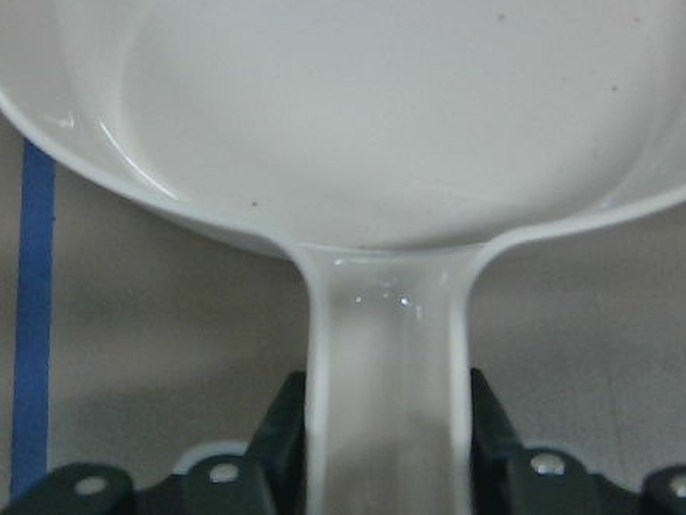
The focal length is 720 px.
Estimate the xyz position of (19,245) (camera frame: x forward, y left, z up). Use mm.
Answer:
(219, 99, 4)

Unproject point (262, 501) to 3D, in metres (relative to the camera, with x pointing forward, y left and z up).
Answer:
(0.097, 0.011, -0.033)

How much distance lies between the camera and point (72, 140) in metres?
0.189

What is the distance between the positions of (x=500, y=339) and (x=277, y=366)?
0.213 feet

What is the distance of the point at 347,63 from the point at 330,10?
1.8 centimetres

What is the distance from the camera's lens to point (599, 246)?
221mm

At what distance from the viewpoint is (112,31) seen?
0.218 metres

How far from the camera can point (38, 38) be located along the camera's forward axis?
197 mm

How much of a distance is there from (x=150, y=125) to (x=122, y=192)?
7.2cm

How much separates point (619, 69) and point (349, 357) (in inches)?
5.29

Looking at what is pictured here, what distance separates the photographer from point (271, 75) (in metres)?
0.220

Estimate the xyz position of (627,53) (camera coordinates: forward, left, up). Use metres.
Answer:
(0.217, -0.085, 0.061)

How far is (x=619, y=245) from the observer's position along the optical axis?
0.221 meters

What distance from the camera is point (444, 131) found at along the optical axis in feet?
0.707

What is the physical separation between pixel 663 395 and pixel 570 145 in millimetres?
76

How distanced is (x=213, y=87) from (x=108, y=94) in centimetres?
3.1

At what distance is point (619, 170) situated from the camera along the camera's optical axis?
20.5 cm

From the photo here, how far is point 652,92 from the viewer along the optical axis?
211 millimetres
